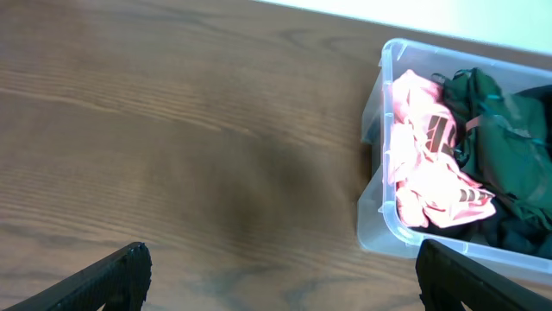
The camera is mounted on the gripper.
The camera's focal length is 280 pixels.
You're trying to reach the green garment at (503, 158). Move left or right?
Answer: right
Does the TCP fall short of the green garment at (503, 158) after 10 inches along its heading? Write 1 for yes and 0 for no.
Answer: 0
